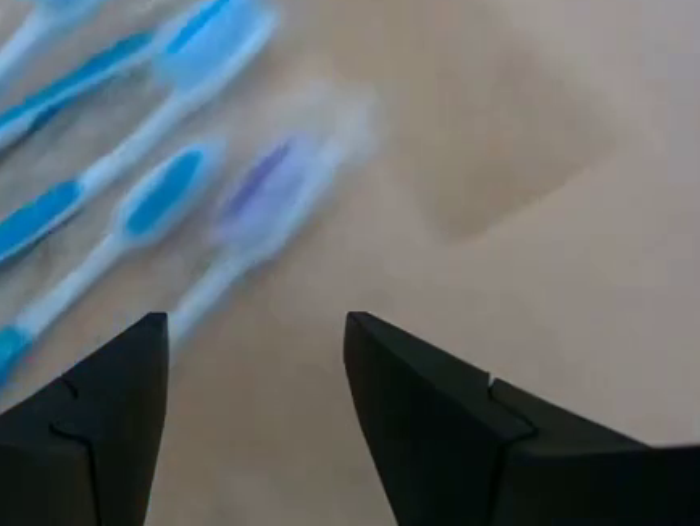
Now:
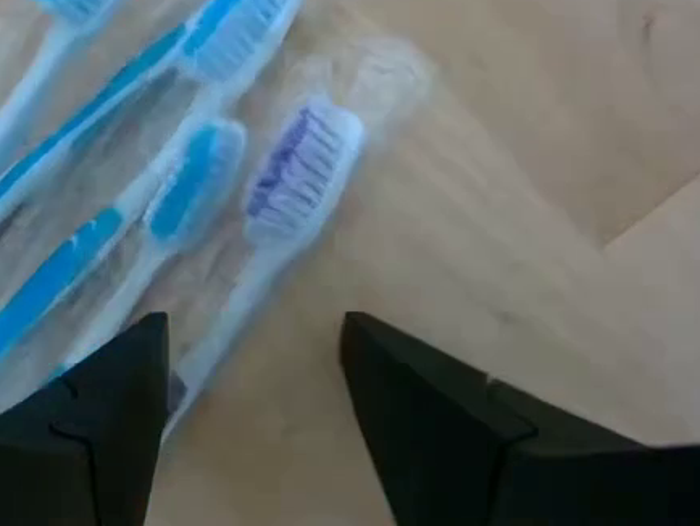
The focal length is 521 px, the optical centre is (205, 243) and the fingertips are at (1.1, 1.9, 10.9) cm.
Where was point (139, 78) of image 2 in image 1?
[113, 66]
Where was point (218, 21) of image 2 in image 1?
[195, 32]
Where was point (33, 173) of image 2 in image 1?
out of view
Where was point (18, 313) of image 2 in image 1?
out of view
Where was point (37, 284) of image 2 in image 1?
out of view
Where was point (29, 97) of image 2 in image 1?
[1, 70]
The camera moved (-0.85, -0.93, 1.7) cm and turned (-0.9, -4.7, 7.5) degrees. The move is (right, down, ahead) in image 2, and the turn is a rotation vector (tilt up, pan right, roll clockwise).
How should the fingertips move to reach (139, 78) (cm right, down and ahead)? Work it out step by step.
In image 1: (113, 66)
Lens distortion: small
Corrected for the turn = (113, 66) rotated by (0.9, 4.7, -7.5) degrees = (133, 70)
Shift in y = 70 - 78 = -8 px, too small to triangulate
Depth by eye ≈ 12.4 cm
Right of the camera = (x - centre x) × depth / focal length = (139 - 205) × 12.4 / 521 = -1.6 cm
Down from the camera = (y - centre y) × depth / focal length = (78 - 243) × 12.4 / 521 = -3.9 cm
From the fingertips = (right, down, depth) - fingertips = (-1.6, -3.9, 12.4) - (1.1, 1.9, 10.9) = (-2.7, -5.8, 1.5) cm
Between the fingers? no
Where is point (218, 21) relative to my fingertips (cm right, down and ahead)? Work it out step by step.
In image 1: (195, 32)
Lens distortion: small
Corrected for the turn = (195, 32) rotated by (0.9, 4.7, -7.5) degrees = (210, 23)
Shift in x = 210 - 218 = -8 px, too small to triangulate
Depth by eye ≈ 11.9 cm
Right of the camera = (x - centre x) × depth / focal length = (218 - 205) × 11.9 / 521 = 0.3 cm
Down from the camera = (y - centre y) × depth / focal length = (21 - 243) × 11.9 / 521 = -5.1 cm
From the fingertips = (right, down, depth) - fingertips = (0.3, -5.1, 11.9) - (1.1, 1.9, 10.9) = (-0.8, -7.0, 1.0) cm
Between the fingers? no
